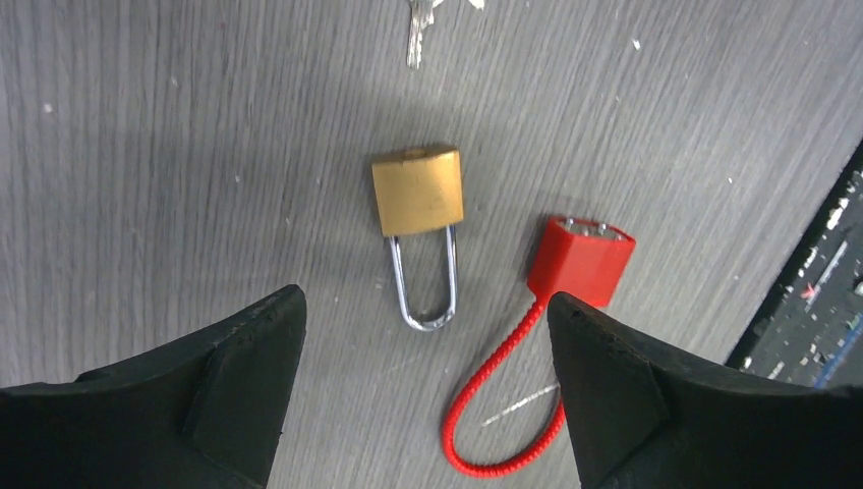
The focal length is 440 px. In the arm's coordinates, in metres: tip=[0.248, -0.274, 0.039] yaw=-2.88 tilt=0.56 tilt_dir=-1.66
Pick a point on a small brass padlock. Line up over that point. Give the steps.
Small brass padlock: pixel (414, 173)
Where the gripper would land: (412, 272)
Gap right in the picture ≈ -0.001 m
Gap up in the picture ≈ 0.042 m
Picture right, in the arm's axes = (cos(yaw), sin(yaw)) = (cos(-2.88), sin(-2.88)) = (-0.966, -0.259)
Picture up, in the arm's axes = (-sin(yaw), cos(yaw)) = (0.259, -0.966)
Move = gap right × picture right + gap up × picture up = -0.001 × (-0.966, -0.259) + 0.042 × (0.259, -0.966) = (0.012, -0.040) m
Goal = tip + move = (0.248, -0.274) + (0.012, -0.040) = (0.260, -0.314) m
Length of the move = √(0.012² + (-0.040)²) = 0.042 m
Lined up before the move (within 0.02 m)? 0.042 ≥ 0.02, so no
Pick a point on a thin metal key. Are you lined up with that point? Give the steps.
Thin metal key: pixel (417, 24)
Where the gripper would land: (412, 272)
Gap right in the picture ≈ 0.002 m
Gap up in the picture ≈ 0.086 m
Picture right, in the arm's axes = (cos(yaw), sin(yaw)) = (cos(-2.88), sin(-2.88)) = (-0.966, -0.259)
Picture up, in the arm's axes = (-sin(yaw), cos(yaw)) = (0.259, -0.966)
Move = gap right × picture right + gap up × picture up = 0.002 × (-0.966, -0.259) + 0.086 × (0.259, -0.966) = (0.020, -0.084) m
Goal = tip + move = (0.248, -0.274) + (0.020, -0.084) = (0.268, -0.358) m
Length of the move = √(0.020² + (-0.084)²) = 0.086 m
Lined up (within 0.02 m)? 0.086 ≥ 0.02, so no
